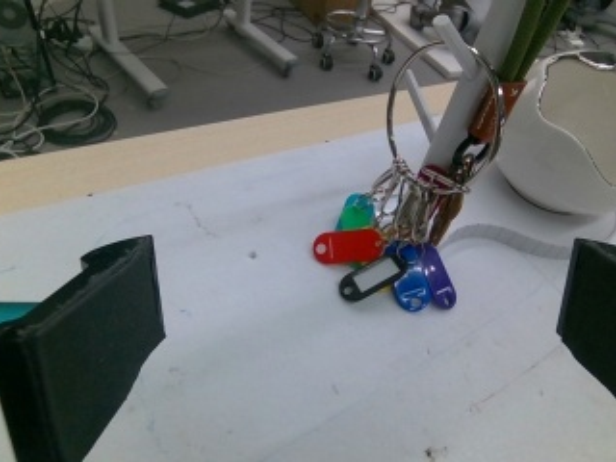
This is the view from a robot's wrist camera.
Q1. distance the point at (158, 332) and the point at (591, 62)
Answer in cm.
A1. 37 cm.

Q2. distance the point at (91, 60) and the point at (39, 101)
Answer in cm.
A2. 33 cm.

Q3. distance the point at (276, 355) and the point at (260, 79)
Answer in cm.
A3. 160 cm.

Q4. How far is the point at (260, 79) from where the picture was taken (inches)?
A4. 66 in.

